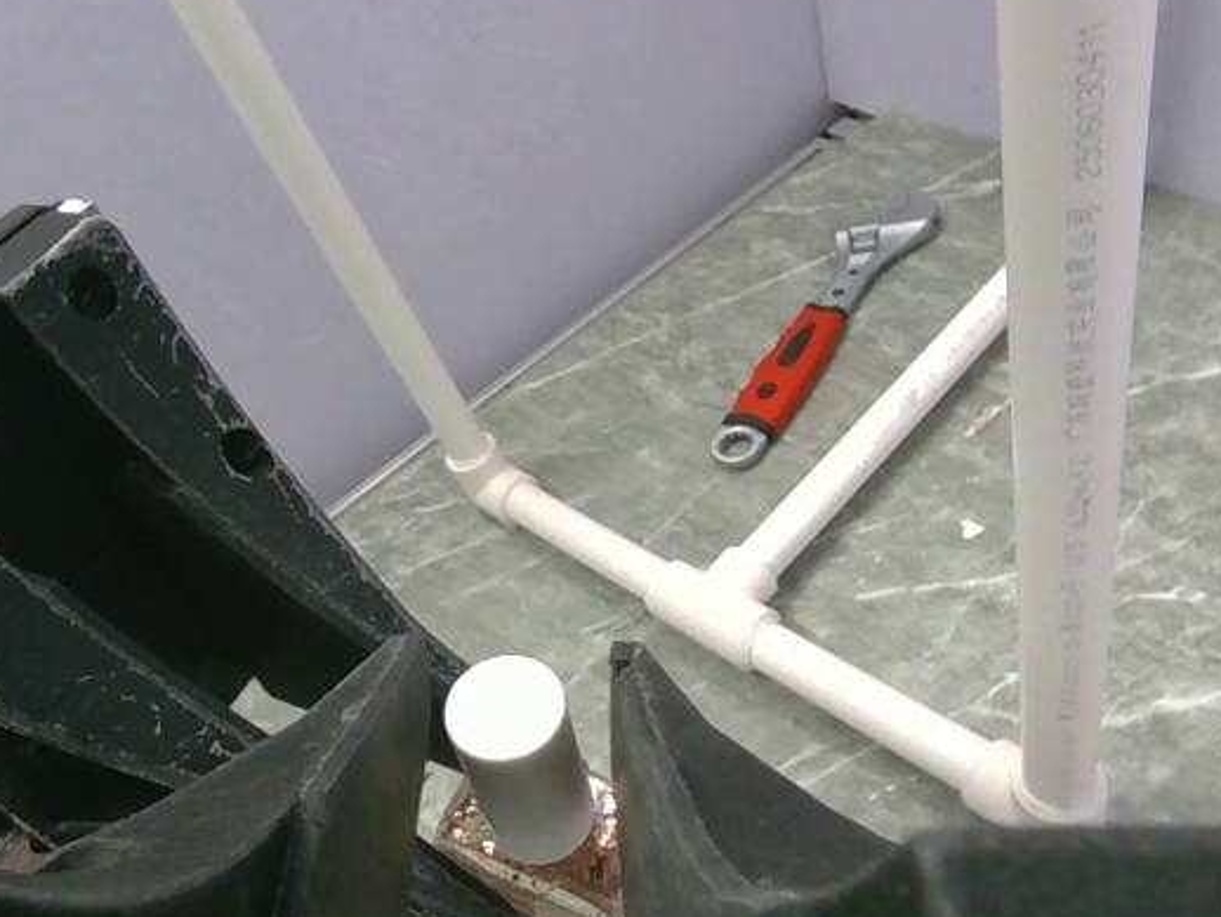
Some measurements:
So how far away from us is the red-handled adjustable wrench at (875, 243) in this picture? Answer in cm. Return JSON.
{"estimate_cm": 67.5}
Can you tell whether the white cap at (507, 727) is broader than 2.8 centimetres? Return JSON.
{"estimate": false}
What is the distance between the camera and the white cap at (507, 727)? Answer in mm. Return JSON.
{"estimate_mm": 126}
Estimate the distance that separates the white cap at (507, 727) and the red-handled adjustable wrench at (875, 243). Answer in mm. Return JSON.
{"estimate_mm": 628}
